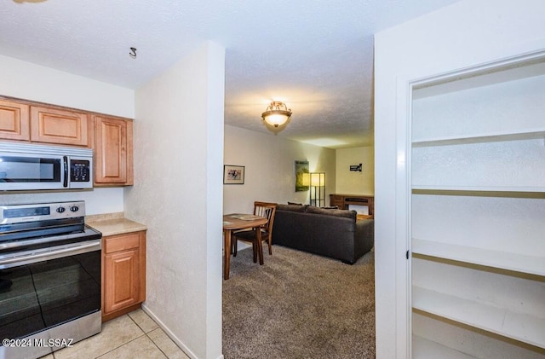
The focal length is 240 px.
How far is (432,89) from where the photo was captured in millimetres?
1442

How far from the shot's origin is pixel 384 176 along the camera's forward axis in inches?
56.5

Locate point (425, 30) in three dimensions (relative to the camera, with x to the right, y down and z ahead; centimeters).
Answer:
(85, -83, 132)

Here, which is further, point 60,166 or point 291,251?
point 291,251

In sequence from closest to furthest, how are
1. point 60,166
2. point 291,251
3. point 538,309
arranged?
point 538,309 → point 60,166 → point 291,251

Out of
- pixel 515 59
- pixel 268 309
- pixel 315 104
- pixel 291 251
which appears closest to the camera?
pixel 515 59

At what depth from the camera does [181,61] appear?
1896 millimetres

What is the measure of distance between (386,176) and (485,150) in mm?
601

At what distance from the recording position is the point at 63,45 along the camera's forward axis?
1.73m

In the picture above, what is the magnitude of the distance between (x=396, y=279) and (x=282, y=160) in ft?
14.5

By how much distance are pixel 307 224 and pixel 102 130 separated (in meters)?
3.18

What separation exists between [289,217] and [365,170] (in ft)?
12.6

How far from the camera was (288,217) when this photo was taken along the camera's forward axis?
14.5ft

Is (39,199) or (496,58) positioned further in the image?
(39,199)

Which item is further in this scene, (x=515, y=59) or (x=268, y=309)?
(x=268, y=309)

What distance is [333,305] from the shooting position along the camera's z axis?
252cm

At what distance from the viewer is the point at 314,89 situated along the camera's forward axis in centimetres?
259

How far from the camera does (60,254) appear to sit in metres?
1.83

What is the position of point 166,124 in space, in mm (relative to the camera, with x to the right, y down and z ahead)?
(-920, -473, 2055)

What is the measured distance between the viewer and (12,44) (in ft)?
5.64

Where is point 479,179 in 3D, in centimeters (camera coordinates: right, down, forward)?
(124, 0, 143)

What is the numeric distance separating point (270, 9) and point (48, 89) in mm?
2118

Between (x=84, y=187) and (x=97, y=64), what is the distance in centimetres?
109
